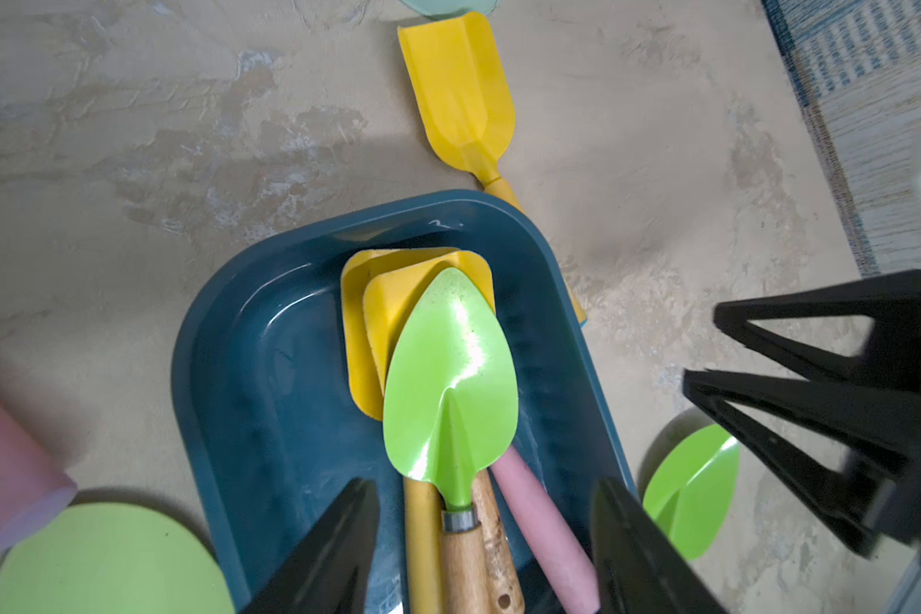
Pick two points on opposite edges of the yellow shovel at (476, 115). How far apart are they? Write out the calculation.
Real size ≈ 6.2 cm
Edges: (425, 130), (513, 105)
Size in pixels = √((513 − 425)² + (130 − 105)²) = 91 px
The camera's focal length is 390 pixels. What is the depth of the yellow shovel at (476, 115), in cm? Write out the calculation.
Depth = focal length × real size ÷ size in pixels = 390 × 6.2 ÷ 91 = 26.6 cm
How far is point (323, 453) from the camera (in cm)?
19.7
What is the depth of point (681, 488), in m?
0.279
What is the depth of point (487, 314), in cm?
19.4
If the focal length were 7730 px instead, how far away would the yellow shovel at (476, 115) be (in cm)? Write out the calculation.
Depth = focal length × real size ÷ size in pixels = 7730 × 6.2 ÷ 91 = 526.7 cm
